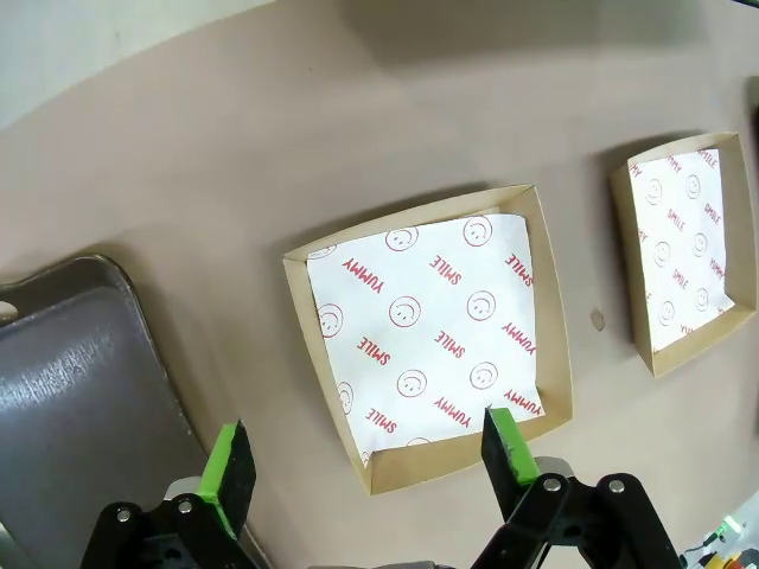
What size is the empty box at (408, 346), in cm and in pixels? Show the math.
Physical size ≈ 13.6 cm
Opposite edges: (317, 374), (560, 302)
Apparent size = √((560 − 317)² + (374 − 302)²) = 253 px
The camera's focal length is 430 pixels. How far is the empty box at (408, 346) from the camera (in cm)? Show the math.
Depth = focal length × physical size ÷ apparent size = 430 × 13.6 ÷ 253 = 23.1 cm
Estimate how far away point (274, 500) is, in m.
0.251
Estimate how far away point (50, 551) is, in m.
0.235
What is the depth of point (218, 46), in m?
0.199
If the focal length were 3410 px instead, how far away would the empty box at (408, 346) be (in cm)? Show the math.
Depth = focal length × physical size ÷ apparent size = 3410 × 13.6 ÷ 253 = 183.3 cm
